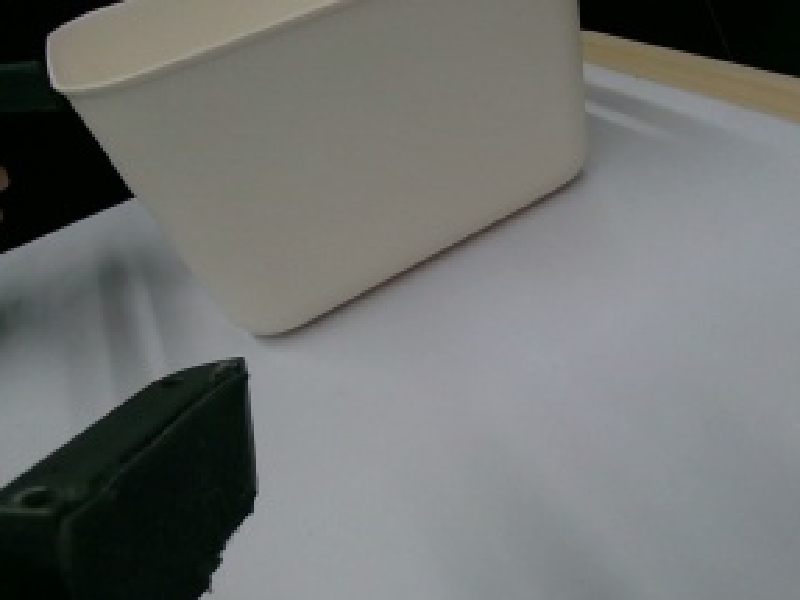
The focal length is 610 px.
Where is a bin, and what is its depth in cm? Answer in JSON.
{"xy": [330, 154], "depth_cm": 28.1}
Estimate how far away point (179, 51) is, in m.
0.377
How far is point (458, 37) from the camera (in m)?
0.284
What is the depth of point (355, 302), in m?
0.344
